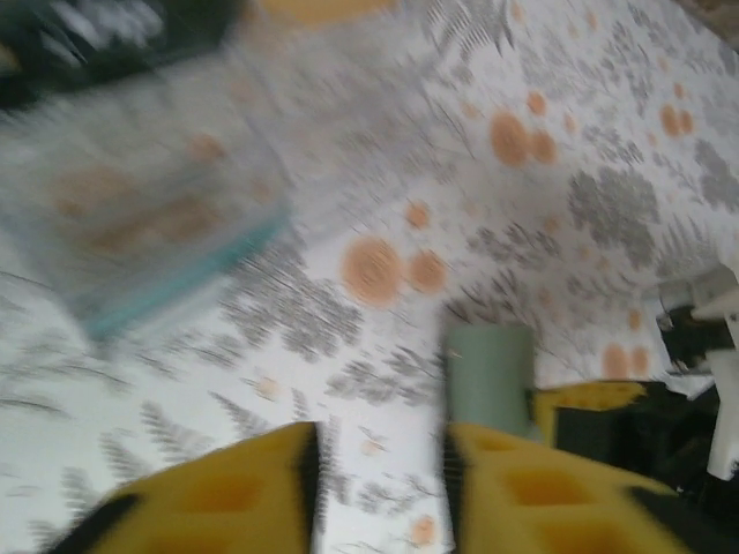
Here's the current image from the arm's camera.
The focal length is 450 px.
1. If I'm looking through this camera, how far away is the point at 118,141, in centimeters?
Looks like 21.1 centimeters.
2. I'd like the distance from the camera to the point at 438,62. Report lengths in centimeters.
Estimated at 32.8 centimeters.
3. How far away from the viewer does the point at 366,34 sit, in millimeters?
Roughly 297 millimeters.
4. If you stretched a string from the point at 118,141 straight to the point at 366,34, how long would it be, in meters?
approx 0.174 meters
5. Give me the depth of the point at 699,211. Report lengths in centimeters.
Looks like 52.1 centimeters.
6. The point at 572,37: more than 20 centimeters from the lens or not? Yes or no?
yes
